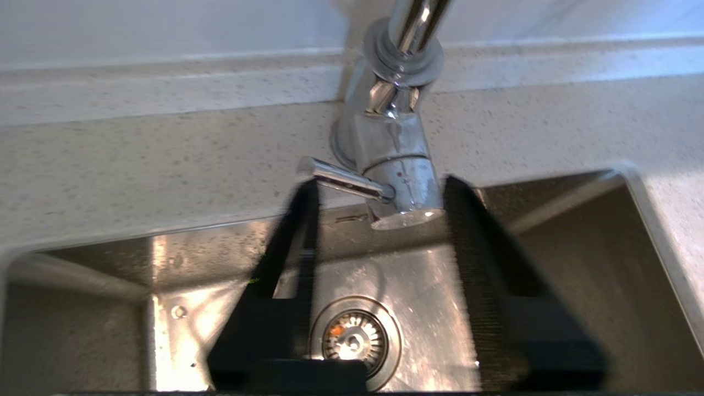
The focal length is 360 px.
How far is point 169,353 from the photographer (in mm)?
403

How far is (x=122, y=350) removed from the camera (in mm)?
385

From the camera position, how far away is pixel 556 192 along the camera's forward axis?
0.358 m

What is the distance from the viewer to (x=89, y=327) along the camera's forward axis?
33.3cm

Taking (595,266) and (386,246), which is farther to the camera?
(386,246)

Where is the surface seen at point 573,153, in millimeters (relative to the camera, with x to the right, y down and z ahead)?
(207, -47, 330)

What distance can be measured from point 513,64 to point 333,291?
32.3 cm

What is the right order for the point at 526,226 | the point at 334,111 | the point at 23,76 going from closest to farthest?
the point at 23,76 → the point at 334,111 → the point at 526,226

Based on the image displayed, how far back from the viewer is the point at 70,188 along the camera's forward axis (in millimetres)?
253

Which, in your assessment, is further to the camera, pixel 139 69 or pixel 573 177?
pixel 573 177

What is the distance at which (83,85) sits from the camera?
239 mm

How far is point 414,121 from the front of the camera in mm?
219

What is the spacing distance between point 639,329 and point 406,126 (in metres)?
0.302

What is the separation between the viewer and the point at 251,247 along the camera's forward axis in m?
0.325

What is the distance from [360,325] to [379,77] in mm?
339

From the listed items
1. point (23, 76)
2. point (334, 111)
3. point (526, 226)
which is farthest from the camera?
point (526, 226)

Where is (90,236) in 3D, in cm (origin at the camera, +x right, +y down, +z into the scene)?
(-18.2, 2.3, 24.6)

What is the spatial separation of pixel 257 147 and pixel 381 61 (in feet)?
0.444

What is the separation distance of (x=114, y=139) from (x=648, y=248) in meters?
0.450

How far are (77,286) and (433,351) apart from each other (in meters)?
0.390

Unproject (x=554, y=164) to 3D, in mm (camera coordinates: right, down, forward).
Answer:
(183, -36, 322)

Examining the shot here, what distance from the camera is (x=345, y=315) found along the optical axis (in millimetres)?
449
